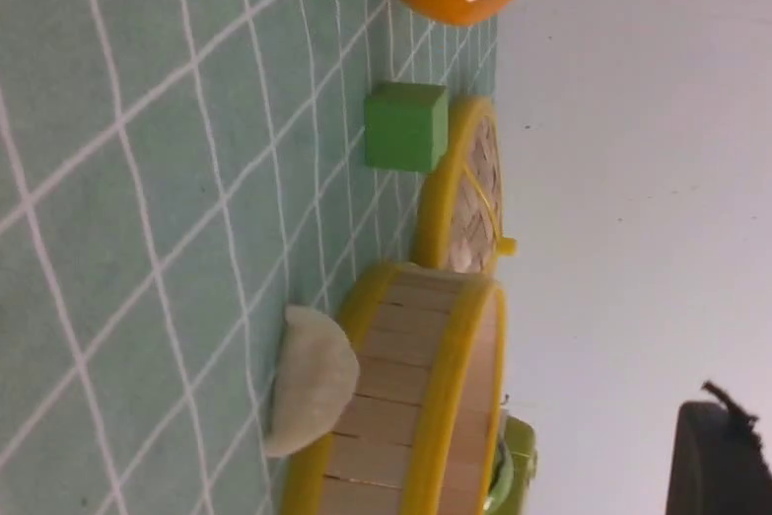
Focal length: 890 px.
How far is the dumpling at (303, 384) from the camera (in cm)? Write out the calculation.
True size ≈ 3.3 cm
Edge pixels: (275, 380), (354, 392)
Size in pixels = √((354 − 275)² + (392 − 380)²) = 80 px
Depth = focal length × true size ÷ size in pixels = 890 × 3.3 ÷ 80 = 36.7 cm
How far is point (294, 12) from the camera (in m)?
0.354
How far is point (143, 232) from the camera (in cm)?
25.8
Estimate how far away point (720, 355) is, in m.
0.911
